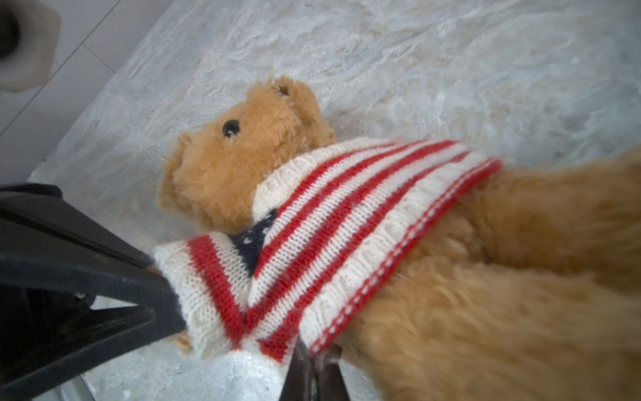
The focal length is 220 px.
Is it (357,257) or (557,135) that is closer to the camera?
(357,257)

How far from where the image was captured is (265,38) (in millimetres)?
341

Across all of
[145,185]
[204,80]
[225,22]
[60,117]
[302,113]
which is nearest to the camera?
[302,113]

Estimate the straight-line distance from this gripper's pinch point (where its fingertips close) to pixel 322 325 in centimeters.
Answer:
2.5

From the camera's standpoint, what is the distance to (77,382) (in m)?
0.230

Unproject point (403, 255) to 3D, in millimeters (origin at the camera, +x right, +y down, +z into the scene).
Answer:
(33, 13, 78)

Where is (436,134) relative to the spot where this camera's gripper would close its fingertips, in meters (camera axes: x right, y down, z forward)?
(0.117, -0.119, 0.110)

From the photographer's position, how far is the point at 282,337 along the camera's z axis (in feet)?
0.281

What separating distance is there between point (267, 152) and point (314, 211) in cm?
5.1

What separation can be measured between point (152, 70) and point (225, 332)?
0.511 meters

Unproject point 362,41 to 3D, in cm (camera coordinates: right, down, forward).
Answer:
(6.6, -19.8, 27.5)

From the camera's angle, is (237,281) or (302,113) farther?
(302,113)

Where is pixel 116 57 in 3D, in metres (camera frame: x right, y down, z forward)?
(-0.430, -0.332, 0.507)

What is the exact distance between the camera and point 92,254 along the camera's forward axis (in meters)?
0.082

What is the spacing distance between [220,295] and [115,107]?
0.501 metres

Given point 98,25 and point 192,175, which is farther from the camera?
point 98,25

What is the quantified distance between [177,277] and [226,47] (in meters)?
0.401

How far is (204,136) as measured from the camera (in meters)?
0.144

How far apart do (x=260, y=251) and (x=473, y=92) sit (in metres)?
0.239

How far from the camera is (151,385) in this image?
0.205m

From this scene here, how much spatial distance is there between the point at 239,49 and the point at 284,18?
81mm

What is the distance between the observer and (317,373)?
0.071 m

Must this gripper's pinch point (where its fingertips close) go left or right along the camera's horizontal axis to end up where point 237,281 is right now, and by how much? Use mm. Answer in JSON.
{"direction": "left", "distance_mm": 26}

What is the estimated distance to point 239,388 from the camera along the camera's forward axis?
0.181m

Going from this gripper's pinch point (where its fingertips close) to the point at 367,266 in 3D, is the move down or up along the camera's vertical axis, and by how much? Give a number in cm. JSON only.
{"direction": "up", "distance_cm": 3.4}

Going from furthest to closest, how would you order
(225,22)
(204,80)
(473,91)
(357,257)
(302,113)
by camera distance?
1. (225,22)
2. (204,80)
3. (473,91)
4. (302,113)
5. (357,257)

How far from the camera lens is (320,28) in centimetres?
30.9
